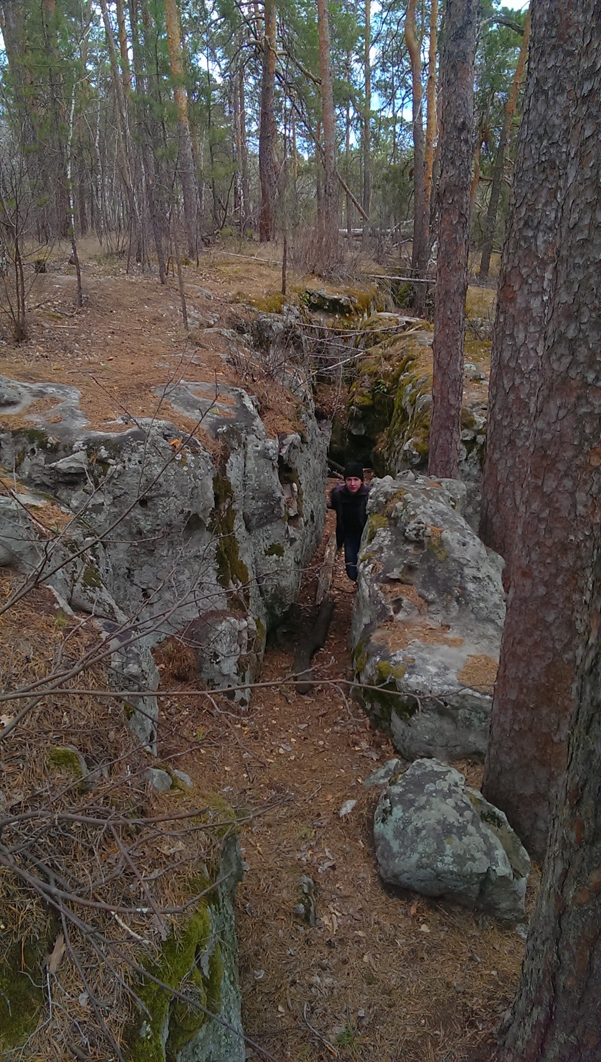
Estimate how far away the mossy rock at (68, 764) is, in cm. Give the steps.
Endpoints: (48, 753), (87, 769)
Real size ≈ 17.0 cm
Size in the image = √((87 − 48)² + (769 − 753)²) = 42 px
Focal length ≈ 580 px
Depth = focal length × real size ÷ size in the image = 580 × 17.0 ÷ 42 = 234.8 cm
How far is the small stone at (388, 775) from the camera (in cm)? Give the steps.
Endpoints: (366, 788), (402, 760)
Real size ≈ 28.7 cm
Size in the image = √((402 − 366)² + (788 − 760)²) = 46 px
Depth = focal length × real size ÷ size in the image = 580 × 28.7 ÷ 46 = 361.9 cm
